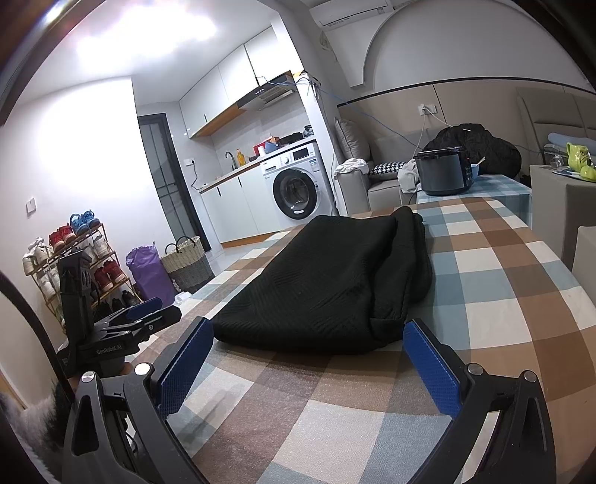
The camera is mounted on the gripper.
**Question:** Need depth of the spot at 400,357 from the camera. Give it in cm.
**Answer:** It's about 18.3 centimetres away.

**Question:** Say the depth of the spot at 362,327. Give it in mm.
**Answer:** I'd estimate 199 millimetres.

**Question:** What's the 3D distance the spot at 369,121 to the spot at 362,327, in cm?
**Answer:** Estimated: 282.6 centimetres.

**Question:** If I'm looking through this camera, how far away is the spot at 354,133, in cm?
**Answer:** The spot at 354,133 sits about 222.0 centimetres away.

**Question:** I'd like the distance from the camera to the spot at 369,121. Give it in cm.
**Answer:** About 234.7 centimetres from the camera.

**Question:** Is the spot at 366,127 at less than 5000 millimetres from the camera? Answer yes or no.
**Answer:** yes

